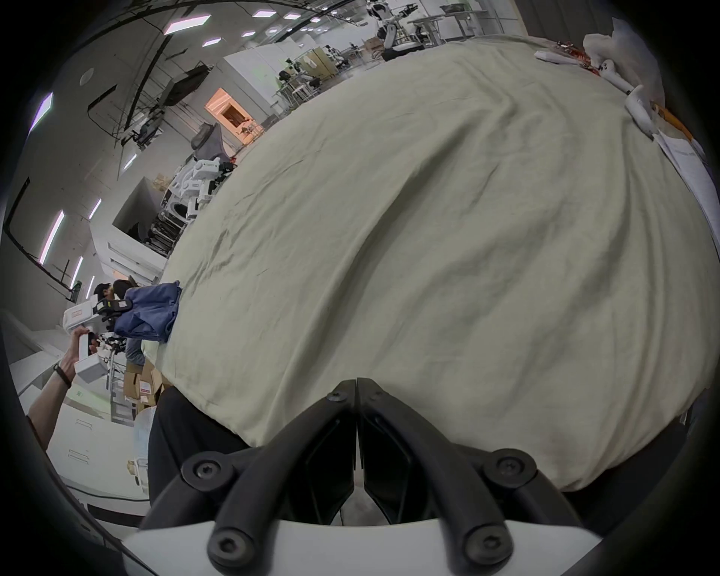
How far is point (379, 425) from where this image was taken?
69 mm

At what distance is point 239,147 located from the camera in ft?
15.82

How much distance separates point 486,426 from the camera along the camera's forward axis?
74mm

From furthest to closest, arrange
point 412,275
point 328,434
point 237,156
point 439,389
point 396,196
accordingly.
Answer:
point 237,156
point 396,196
point 412,275
point 439,389
point 328,434

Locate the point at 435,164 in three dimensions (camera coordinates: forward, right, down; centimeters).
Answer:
(14.9, 6.2, -10.1)

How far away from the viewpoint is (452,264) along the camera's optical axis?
0.11 metres

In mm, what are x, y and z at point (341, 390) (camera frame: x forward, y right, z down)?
(89, -9, 46)

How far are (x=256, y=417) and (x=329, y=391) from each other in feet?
0.25

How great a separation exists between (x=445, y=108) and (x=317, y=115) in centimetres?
40.5

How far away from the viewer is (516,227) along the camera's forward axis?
99 mm

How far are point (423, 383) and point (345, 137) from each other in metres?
0.31

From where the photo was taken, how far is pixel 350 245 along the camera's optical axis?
154 mm

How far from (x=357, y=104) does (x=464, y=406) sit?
487mm

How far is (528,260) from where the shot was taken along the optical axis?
90mm

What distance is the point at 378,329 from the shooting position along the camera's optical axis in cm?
12.1

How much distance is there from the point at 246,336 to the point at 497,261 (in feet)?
0.67

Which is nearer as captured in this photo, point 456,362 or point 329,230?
point 456,362

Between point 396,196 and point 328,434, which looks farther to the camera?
point 396,196

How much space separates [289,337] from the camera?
0.15m

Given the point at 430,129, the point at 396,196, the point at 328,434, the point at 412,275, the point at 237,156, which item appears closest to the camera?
the point at 328,434

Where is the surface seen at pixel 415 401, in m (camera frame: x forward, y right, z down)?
(0.095, 0.027, 0.056)

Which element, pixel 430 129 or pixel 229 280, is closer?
pixel 430 129

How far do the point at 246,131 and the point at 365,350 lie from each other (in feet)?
24.70
